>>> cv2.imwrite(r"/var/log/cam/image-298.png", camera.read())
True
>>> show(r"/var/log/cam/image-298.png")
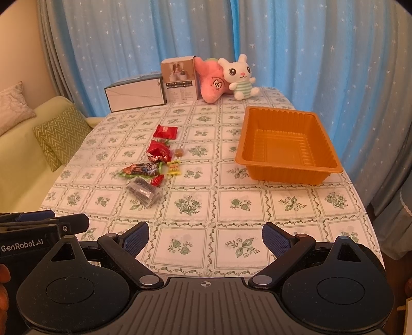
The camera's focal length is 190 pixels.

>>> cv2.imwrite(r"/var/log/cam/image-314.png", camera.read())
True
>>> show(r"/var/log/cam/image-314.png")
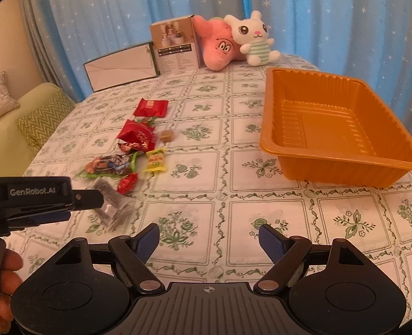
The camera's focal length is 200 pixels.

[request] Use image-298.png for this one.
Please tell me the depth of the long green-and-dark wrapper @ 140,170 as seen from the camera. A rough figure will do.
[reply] Maybe 43 cm.
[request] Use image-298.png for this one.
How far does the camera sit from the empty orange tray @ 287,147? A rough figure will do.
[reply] Maybe 47 cm.
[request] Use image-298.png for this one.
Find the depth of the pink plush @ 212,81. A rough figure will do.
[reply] About 70 cm from the camera.
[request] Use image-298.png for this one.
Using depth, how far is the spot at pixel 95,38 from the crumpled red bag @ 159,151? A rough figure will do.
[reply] Somewhere around 119 cm.
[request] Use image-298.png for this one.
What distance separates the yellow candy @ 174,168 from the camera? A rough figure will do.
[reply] Roughly 44 cm from the viewpoint.
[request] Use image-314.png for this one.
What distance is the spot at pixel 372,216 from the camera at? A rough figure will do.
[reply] Looks like 17 cm.
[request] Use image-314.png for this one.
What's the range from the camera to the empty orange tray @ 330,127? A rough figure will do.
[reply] It's 29 cm away.
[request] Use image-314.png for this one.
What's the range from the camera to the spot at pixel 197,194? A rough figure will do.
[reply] Its depth is about 24 cm.
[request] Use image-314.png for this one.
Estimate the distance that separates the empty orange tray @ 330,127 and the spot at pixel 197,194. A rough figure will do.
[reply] 25 cm
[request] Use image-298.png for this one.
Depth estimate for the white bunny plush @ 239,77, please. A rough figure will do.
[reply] Its depth is about 66 cm.
